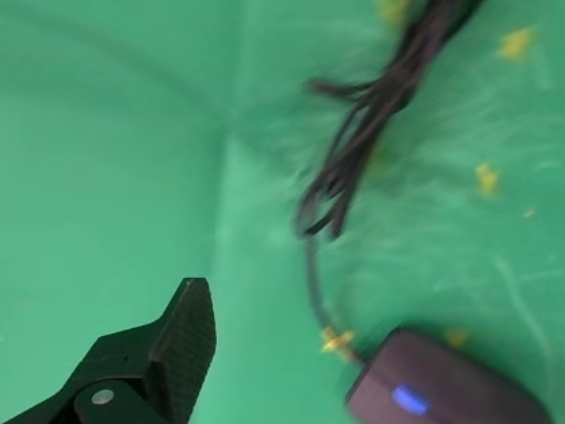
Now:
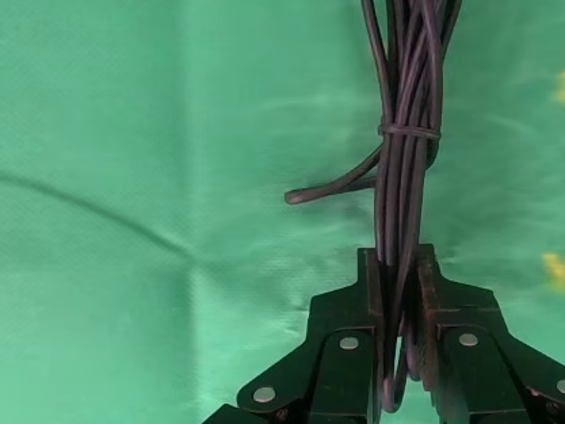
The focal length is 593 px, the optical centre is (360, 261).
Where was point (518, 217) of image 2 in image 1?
[462, 133]
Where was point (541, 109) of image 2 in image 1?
[487, 59]
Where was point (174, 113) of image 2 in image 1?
[235, 19]
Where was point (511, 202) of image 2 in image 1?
[459, 122]
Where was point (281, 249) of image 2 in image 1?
[294, 129]
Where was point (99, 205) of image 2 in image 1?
[173, 76]
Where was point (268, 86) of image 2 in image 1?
[303, 10]
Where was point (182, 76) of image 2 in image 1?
out of view
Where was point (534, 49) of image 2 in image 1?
[488, 15]
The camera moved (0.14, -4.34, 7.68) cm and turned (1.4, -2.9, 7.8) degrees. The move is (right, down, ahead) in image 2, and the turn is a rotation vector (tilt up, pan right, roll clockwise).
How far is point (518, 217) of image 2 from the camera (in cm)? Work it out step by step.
Same point in image 1: (462, 133)
Lens distortion: small
Corrected for the turn = (462, 133) rotated by (-1.4, 2.9, -7.8) degrees = (475, 132)
Disparity in y = 132 - 217 = -85 px
Pixels from centre = 132 - 261 = -129 px
Depth = (focal length × move down - pixels from centre × move ahead) / disparity = (593 × (-4.34) - (-129) × 7.68) / (-85) = (-2573.62 - (-990.72)) / (-85) = -1582.9 / (-85) = 18.6 cm
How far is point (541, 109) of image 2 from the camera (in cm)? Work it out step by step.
Same point in image 1: (487, 59)
Lens distortion: small
Corrected for the turn = (487, 59) rotated by (-1.4, 2.9, -7.8) degrees = (490, 55)
Disparity in y = 55 - 109 = -54 px
Pixels from centre = 55 - 261 = -206 px
Depth = (focal length × move down - pixels from centre × move ahead) / disparity = (593 × (-4.34) - (-206) × 7.68) / (-54) = (-2573.62 - (-1582.08)) / (-54) = -991.54 / (-54) = 18.4 cm
